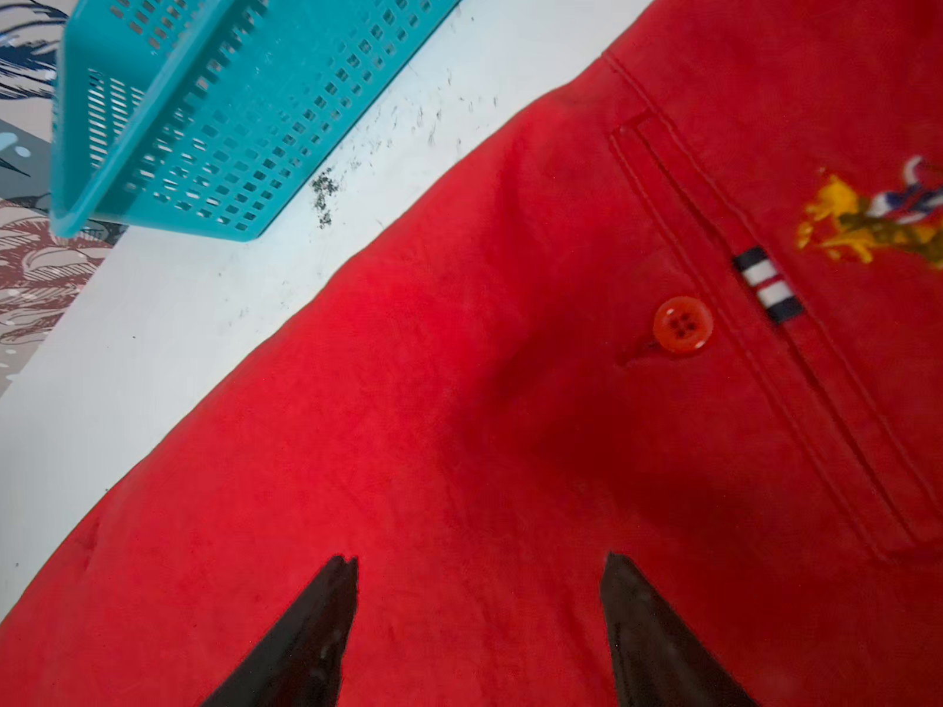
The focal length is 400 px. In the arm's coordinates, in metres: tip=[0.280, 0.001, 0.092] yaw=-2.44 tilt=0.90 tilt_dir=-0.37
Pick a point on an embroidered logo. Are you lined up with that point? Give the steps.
Embroidered logo: at (902, 219)
Where the gripper would land, going straight down: (550, 542)
Gap right in the image ≈ 0.104 m
Gap up in the image ≈ 0.080 m
Image right, in the arm's axes = (cos(yaw), sin(yaw)) = (cos(-2.44), sin(-2.44)) = (-0.764, -0.645)
Image up, in the arm's axes = (-sin(yaw), cos(yaw)) = (0.645, -0.764)
Move = gap right · image right + gap up · image up = 0.104 · (-0.764, -0.645) + 0.080 · (0.645, -0.764) = (-0.028, -0.128) m
Goal = tip + move = (0.280, 0.001) + (-0.028, -0.128) = (0.252, -0.127) m
Length of the move = √((-0.028)² + (-0.128)²) = 0.131 m
Lined up (within 0.02 m)? 0.131 ≥ 0.02, so no
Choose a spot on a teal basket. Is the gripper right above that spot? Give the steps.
Teal basket: at (211, 96)
Where the gripper would land, going straight down: (550, 542)
Gap right in the image ≈ -0.157 m
Gap up in the image ≈ 0.207 m
Image right, in the arm's axes = (cos(yaw), sin(yaw)) = (cos(-2.44), sin(-2.44)) = (-0.764, -0.645)
Image up, in the arm's axes = (-sin(yaw), cos(yaw)) = (0.645, -0.764)
Move = gap right · image right + gap up · image up = -0.157 · (-0.764, -0.645) + 0.207 · (0.645, -0.764) = (0.253, -0.057) m
Goal = tip + move = (0.280, 0.001) + (0.253, -0.057) = (0.533, -0.056) m
Length of the move = √(0.253² + (-0.057)²) = 0.259 m
Lined up (within 0.02 m)? 0.259 ≥ 0.02, so no
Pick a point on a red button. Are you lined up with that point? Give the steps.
Red button: at (682, 322)
Where the gripper would land, going straight down: (550, 542)
Gap right in the image ≈ 0.051 m
Gap up in the image ≈ 0.063 m
Image right, in the arm's axes = (cos(yaw), sin(yaw)) = (cos(-2.44), sin(-2.44)) = (-0.764, -0.645)
Image up, in the arm's axes = (-sin(yaw), cos(yaw)) = (0.645, -0.764)
Move = gap right · image right + gap up · image up = 0.051 · (-0.764, -0.645) + 0.063 · (0.645, -0.764) = (0.002, -0.081) m
Goal = tip + move = (0.280, 0.001) + (0.002, -0.081) = (0.282, -0.080) m
Length of the move = √(0.002² + (-0.081)²) = 0.081 m
Lined up (within 0.02 m)? 0.081 ≥ 0.02, so no
